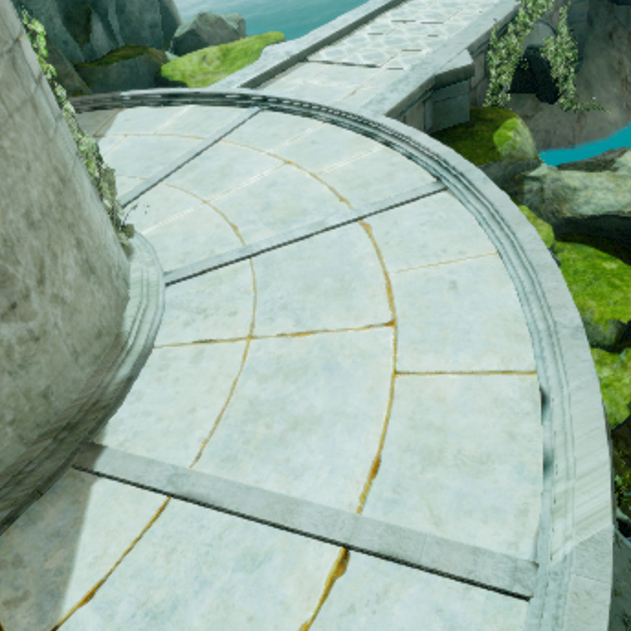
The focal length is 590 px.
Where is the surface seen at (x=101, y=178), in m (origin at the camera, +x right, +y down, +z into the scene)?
(-2.37, -1.58, 6.77)

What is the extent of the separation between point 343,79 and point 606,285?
20.7 feet

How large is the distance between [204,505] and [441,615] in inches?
73.9

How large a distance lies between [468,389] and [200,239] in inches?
160

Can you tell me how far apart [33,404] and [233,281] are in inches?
92.7

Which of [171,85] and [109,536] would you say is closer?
[109,536]

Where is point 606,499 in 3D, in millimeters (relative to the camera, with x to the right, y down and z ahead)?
(1939, 1206, 3856)

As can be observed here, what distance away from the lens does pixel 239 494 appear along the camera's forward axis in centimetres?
465

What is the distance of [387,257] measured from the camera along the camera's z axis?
655 cm

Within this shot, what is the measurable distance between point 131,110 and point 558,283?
9.20 m

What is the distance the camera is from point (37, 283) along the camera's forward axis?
16.4 ft

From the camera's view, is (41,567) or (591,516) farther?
(41,567)

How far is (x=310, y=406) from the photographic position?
17.0ft

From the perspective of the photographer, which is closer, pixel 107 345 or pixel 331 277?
pixel 107 345

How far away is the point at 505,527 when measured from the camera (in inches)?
160

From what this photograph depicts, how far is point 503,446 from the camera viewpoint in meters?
4.52

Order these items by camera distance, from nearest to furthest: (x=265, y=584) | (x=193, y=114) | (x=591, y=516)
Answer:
(x=591, y=516), (x=265, y=584), (x=193, y=114)

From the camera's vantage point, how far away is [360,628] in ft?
12.5

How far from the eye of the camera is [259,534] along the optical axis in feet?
14.5

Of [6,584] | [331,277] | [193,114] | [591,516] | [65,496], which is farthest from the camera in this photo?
[193,114]

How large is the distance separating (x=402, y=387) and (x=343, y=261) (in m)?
2.00

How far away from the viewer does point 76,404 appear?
5467 millimetres

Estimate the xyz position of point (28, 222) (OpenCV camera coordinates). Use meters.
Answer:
(-2.24, -0.77, 4.86)
